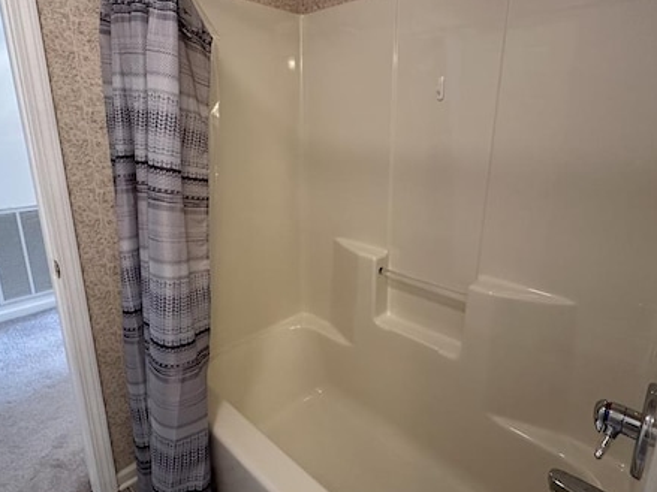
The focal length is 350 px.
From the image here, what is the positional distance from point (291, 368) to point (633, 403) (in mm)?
1268

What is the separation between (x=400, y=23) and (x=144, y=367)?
1.43 meters

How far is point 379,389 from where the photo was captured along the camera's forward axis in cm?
152

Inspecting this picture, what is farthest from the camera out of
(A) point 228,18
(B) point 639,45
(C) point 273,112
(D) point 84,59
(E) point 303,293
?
(E) point 303,293

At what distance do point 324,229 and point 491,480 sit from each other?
112 centimetres

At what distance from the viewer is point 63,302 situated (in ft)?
3.78

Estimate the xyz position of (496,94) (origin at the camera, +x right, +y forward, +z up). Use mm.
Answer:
(510, 1018, 462)

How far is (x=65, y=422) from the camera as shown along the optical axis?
173 centimetres

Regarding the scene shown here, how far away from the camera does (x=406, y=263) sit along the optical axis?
1.38 m

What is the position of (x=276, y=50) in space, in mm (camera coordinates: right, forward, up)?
(-219, 1425, 830)

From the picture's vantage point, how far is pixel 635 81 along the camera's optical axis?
81 centimetres

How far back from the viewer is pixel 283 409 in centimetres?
165

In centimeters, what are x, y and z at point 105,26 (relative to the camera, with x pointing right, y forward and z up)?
(-64, 99, 64)

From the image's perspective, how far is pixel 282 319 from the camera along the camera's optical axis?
5.84 feet

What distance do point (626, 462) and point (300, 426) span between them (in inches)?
44.6

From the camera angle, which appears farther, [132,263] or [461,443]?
[461,443]

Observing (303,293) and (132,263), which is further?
(303,293)

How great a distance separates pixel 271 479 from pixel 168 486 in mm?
381

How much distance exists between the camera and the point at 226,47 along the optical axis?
128cm

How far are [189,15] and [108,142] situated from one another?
474mm

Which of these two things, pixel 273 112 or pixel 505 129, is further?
pixel 273 112

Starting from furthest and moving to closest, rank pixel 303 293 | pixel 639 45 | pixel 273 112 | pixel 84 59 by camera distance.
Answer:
pixel 303 293 → pixel 273 112 → pixel 84 59 → pixel 639 45

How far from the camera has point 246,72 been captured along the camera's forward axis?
136 cm
